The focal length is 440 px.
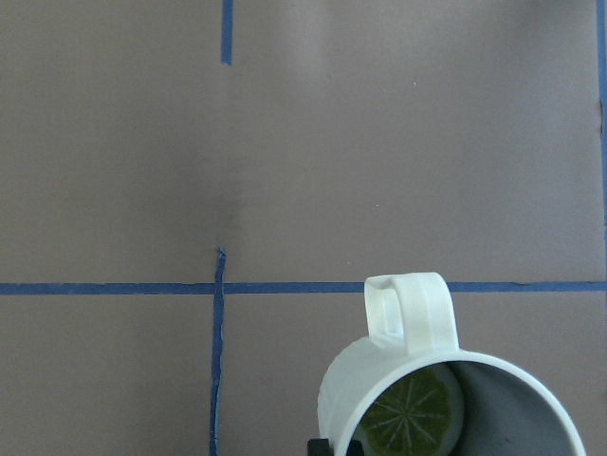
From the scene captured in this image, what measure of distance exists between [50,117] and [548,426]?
0.421 m

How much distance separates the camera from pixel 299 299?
1.342ft

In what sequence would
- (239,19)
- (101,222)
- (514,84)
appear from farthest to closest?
(514,84)
(239,19)
(101,222)

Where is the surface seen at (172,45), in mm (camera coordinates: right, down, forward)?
(-121, -170, 404)

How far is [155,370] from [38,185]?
0.190 metres

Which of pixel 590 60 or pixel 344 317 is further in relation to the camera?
pixel 590 60

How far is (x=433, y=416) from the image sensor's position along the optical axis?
0.211 meters

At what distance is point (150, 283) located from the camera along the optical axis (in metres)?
0.391

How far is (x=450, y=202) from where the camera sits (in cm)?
43.6

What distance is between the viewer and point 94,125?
391 mm

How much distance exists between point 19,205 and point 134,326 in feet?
0.469

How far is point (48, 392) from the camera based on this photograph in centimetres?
37.5

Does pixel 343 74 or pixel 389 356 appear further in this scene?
pixel 343 74

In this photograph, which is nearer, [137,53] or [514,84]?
[137,53]

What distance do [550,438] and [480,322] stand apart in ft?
0.930

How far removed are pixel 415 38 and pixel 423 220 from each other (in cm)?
18.2

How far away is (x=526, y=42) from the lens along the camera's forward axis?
0.457 meters

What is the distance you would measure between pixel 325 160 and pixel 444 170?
12.0cm

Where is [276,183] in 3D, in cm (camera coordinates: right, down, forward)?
(-2.6, -4.4, 41.2)

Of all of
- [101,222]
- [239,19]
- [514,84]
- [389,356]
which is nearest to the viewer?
[389,356]

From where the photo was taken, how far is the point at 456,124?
0.441 m

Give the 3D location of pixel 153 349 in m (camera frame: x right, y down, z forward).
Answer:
(-0.133, 0.104, 0.389)

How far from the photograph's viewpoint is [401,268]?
1.394 ft
